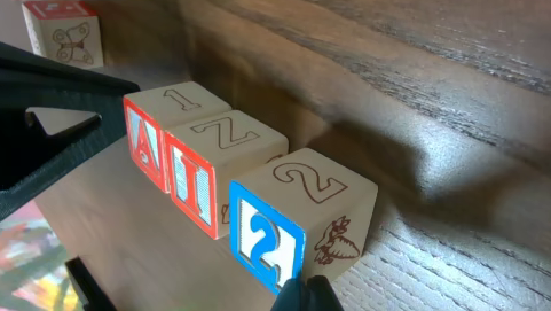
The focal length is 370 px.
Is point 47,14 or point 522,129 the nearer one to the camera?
point 522,129

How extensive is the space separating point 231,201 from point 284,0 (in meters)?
0.058

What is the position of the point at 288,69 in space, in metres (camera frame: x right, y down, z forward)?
(0.004, -0.026, 0.113)

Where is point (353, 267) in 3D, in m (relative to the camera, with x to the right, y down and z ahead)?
(0.026, 0.037, 0.119)

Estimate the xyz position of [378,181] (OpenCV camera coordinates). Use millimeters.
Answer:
(28, 7, 100)

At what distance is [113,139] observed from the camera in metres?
0.157

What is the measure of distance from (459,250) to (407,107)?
38mm

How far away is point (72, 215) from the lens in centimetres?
51.0

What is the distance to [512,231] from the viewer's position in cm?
7.6

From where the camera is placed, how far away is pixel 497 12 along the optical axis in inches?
2.63

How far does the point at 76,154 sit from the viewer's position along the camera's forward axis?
0.514 feet

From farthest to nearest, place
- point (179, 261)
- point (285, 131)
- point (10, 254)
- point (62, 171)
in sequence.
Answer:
point (10, 254), point (179, 261), point (62, 171), point (285, 131)

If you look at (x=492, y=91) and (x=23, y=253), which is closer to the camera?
(x=492, y=91)

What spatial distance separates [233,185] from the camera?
100 mm

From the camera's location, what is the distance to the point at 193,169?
0.116 meters

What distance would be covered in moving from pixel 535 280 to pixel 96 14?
23.3 cm

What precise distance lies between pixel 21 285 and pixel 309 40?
1.438 metres

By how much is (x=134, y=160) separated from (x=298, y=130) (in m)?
0.074

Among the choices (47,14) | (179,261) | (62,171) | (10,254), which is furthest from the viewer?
(10,254)

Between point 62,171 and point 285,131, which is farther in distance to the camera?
point 62,171

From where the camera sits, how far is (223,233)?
120 millimetres

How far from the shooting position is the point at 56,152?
0.157m

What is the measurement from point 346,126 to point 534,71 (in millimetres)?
48
